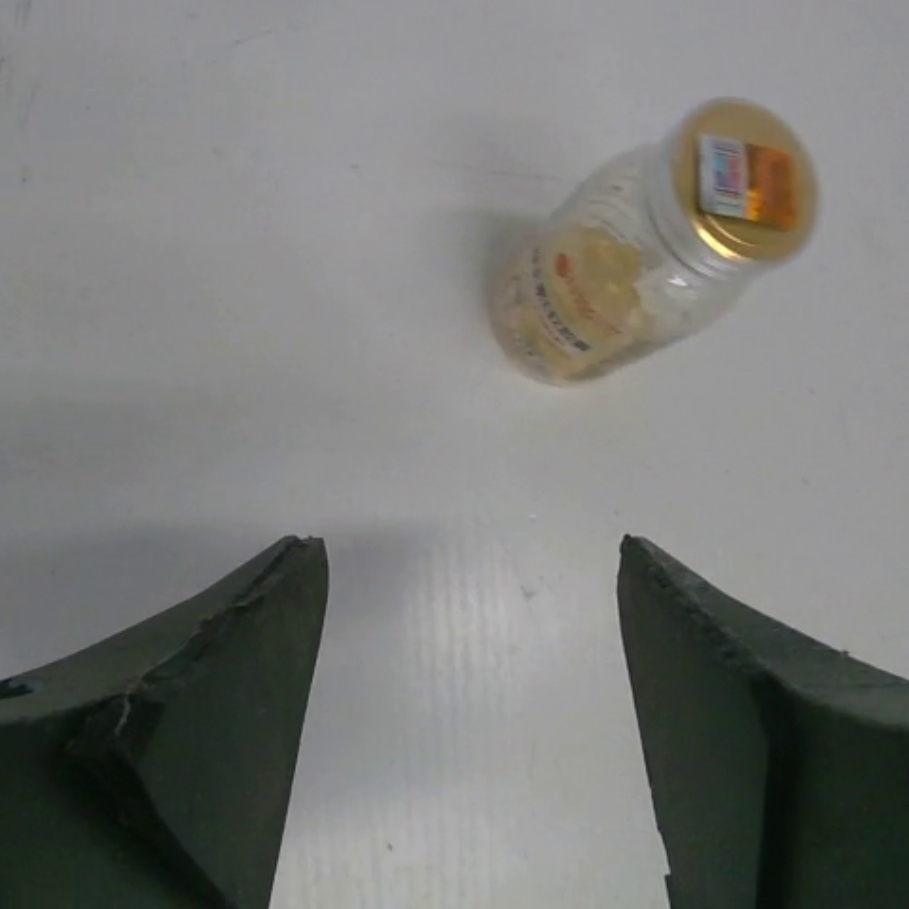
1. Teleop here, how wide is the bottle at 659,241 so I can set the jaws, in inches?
Around 1.9 in
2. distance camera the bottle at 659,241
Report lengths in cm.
Around 16.6 cm
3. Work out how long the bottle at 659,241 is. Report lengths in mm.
Around 99 mm
